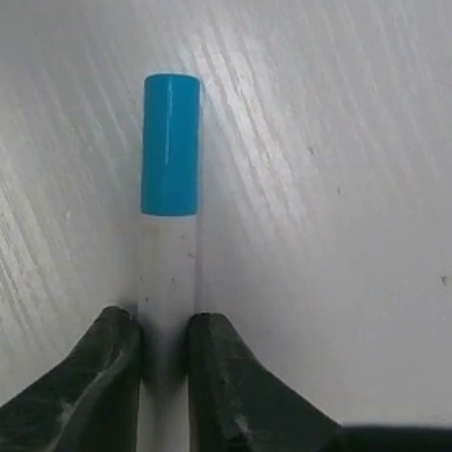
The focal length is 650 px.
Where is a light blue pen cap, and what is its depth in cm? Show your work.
Location: (169, 143)
Opposite edges: (168, 217), (173, 74)
Size in pixels = sqrt((173 - 168)^2 + (217 - 74)^2) = 143 px
Real size ≈ 2.9 cm
Distance = focal length * real size / size in pixels = 650 * 2.9 / 143 = 13.2 cm
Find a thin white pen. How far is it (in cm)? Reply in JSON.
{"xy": [166, 264], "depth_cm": 13.6}
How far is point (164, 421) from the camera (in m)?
0.143
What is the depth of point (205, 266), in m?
0.149
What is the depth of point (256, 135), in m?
0.145
